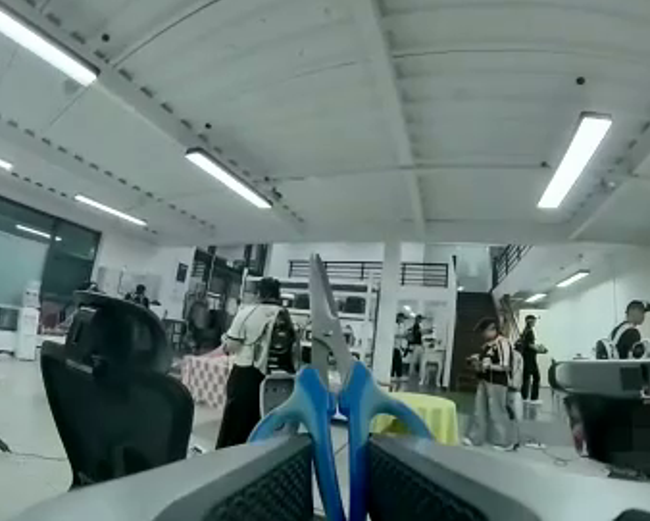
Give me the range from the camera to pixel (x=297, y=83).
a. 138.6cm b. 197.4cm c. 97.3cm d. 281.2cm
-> b.
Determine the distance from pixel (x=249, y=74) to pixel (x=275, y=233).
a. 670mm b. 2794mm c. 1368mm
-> b.
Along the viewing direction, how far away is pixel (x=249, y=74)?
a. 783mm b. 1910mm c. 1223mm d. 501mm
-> b.
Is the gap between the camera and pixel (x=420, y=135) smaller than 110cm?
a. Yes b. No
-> b.
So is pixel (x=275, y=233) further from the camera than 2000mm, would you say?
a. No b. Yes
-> b.
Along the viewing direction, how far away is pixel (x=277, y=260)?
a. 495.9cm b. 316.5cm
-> a.
